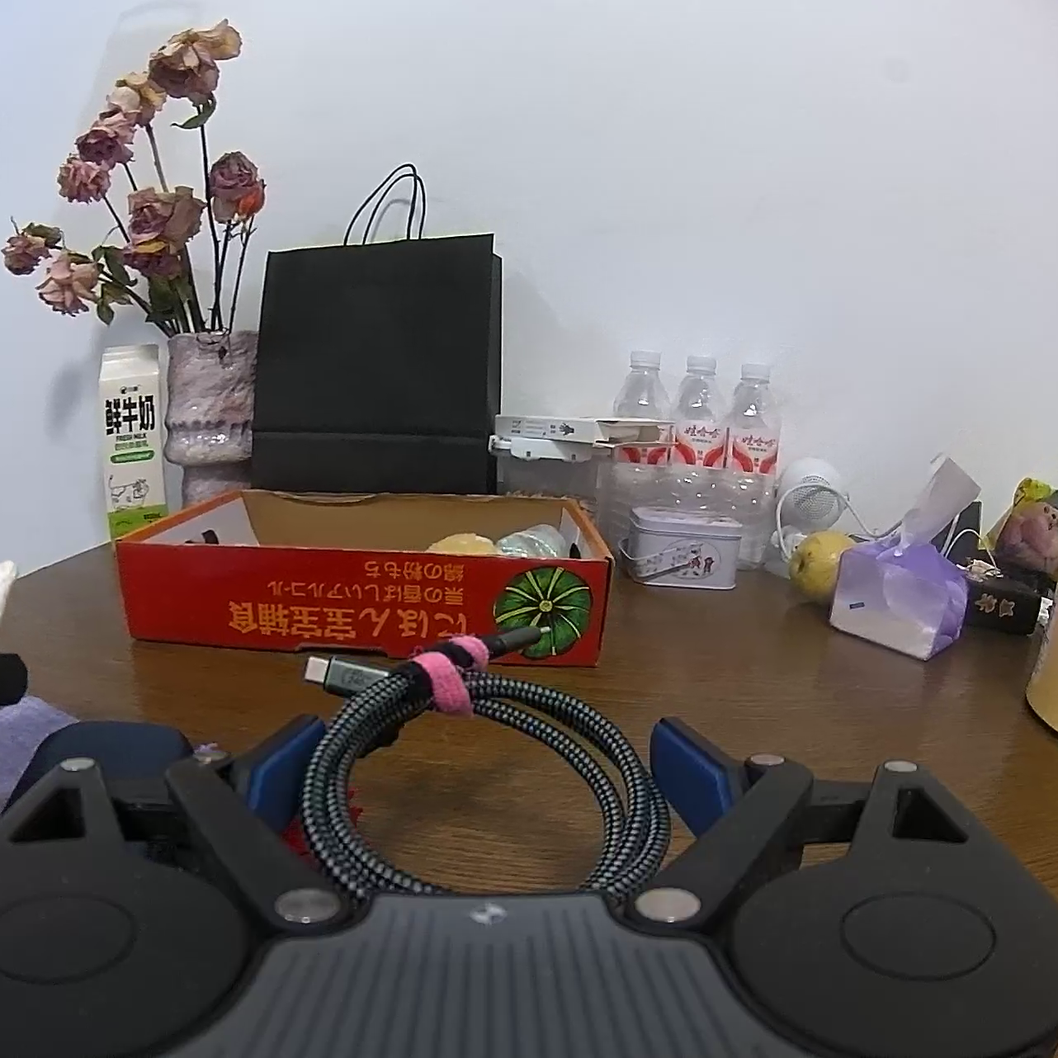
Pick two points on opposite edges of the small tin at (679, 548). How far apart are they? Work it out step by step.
Actual size ~ 10.9 cm
Edges: (625, 543), (738, 555)
Size in the image = sqrt((738 - 625)**2 + (555 - 543)**2) = 114 px
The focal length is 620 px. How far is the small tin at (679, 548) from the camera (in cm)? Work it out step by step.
Distance = focal length * actual size / size in the image = 620 * 10.9 / 114 = 59.3 cm
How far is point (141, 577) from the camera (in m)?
0.36
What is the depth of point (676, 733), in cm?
12.6
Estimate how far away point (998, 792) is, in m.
0.23
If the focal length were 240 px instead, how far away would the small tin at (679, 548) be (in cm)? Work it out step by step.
Distance = focal length * actual size / size in the image = 240 * 10.9 / 114 = 22.9 cm
